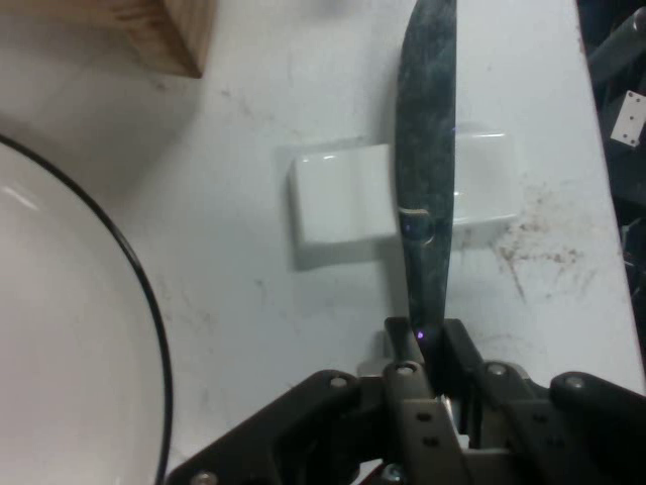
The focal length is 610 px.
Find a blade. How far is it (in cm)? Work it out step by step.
Location: (425, 131)
Edges: (395, 183), (453, 184)
Size in pixels = sqrt((453 - 395)^2 + (184 - 183)^2) = 58 px
Actual size ≈ 1.7 cm
Distance = focal length * actual size / size in pixels = 610 * 1.7 / 58 = 17.9 cm
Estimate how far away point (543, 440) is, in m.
0.104
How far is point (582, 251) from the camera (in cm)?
19.9
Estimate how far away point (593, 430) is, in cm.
12.4
